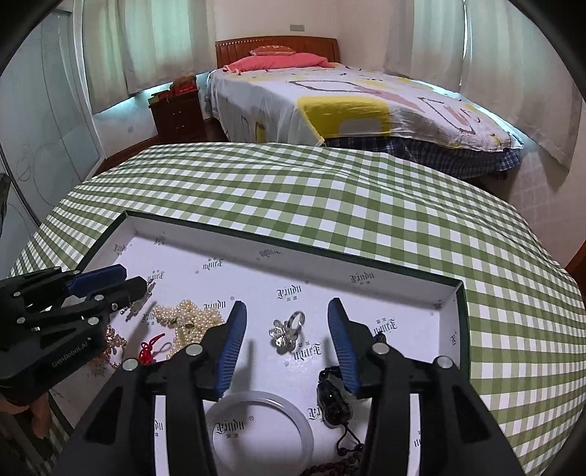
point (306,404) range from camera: 0.114 meters
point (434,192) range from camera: 0.288 meters
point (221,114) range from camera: 1.213 meters
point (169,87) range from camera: 1.449 meters
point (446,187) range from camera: 0.294 meters
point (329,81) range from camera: 0.559 meters
